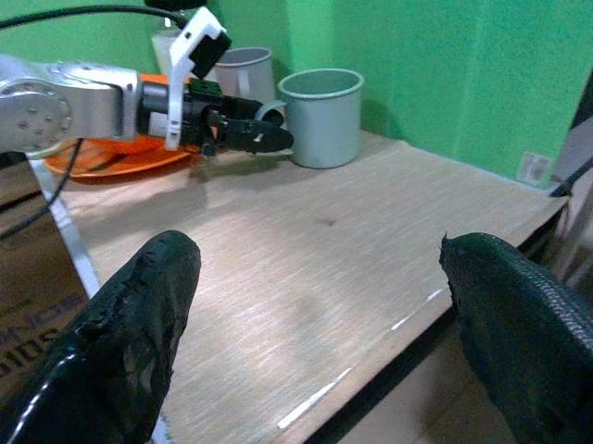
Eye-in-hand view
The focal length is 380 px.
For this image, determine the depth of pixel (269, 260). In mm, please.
276 millimetres
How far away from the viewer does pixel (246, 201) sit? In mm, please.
345 millimetres
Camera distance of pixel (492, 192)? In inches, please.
12.5 inches
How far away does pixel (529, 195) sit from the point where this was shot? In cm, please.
30.8 centimetres
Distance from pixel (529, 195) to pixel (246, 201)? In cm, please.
24.2 centimetres
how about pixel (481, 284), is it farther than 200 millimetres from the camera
No
